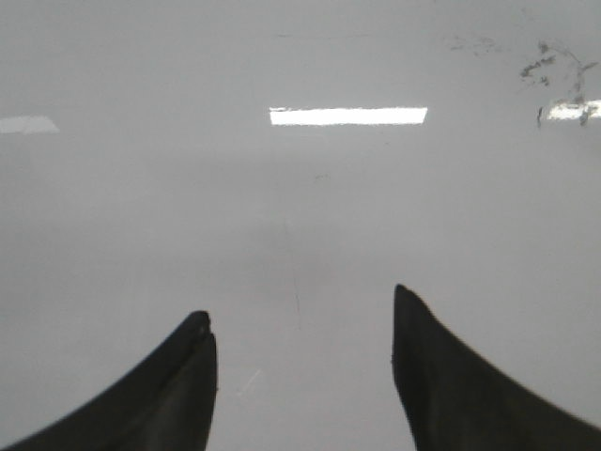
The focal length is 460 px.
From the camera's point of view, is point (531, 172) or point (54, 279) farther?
point (54, 279)

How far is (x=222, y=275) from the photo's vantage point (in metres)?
0.352

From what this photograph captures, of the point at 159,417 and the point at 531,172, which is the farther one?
the point at 531,172

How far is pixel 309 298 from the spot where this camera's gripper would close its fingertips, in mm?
240

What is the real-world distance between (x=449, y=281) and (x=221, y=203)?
0.181 m

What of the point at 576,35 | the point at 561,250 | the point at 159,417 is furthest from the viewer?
the point at 561,250

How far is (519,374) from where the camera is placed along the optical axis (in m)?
0.363

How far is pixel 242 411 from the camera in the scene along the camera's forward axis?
375 millimetres

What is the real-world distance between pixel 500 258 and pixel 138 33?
1.008 ft

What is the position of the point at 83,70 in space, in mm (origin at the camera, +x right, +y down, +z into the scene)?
(-152, -102, 330)

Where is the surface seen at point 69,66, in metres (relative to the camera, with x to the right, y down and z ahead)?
(-0.162, -0.105, 0.330)

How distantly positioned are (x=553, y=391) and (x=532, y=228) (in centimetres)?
13.3

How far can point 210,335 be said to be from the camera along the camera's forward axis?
108 mm

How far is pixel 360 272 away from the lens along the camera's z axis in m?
0.349

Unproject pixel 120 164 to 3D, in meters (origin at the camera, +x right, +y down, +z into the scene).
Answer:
(-0.129, -0.036, 0.340)

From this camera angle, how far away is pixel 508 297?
0.351m

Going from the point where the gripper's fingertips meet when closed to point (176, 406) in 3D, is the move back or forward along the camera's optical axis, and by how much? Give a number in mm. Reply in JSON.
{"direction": "back", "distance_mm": 33}

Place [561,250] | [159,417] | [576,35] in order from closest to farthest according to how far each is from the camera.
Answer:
1. [159,417]
2. [576,35]
3. [561,250]

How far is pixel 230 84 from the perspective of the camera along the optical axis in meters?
0.327

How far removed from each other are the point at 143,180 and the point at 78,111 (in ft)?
0.218

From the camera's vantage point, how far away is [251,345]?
0.363 meters

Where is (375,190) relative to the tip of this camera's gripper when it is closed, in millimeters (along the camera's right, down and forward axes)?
(54, -50, 221)

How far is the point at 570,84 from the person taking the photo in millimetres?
325

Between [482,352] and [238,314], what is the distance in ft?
0.625

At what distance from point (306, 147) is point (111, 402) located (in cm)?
27.2

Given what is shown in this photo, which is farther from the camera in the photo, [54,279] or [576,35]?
[54,279]

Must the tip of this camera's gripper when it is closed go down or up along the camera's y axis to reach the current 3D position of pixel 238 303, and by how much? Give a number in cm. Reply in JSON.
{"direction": "down", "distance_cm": 3.7}
